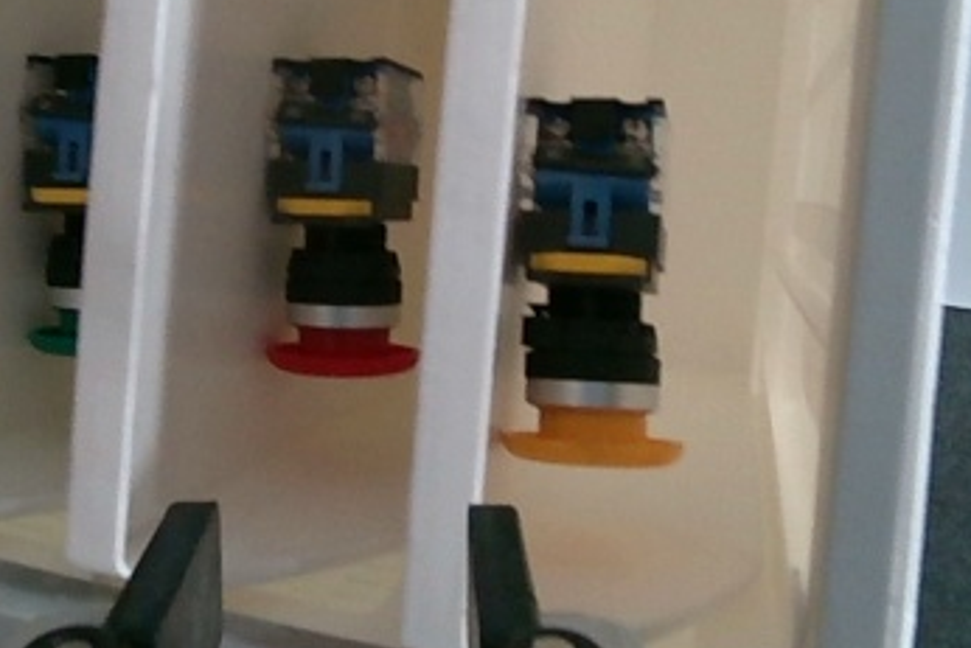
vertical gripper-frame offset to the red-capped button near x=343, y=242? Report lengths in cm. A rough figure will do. up: 4 centimetres
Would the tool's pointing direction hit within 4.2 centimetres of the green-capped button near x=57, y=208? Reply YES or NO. NO
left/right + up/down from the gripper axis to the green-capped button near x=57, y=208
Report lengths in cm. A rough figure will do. left: 8 centimetres; up: 5 centimetres
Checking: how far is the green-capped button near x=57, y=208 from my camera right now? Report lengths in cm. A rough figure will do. 28 centimetres
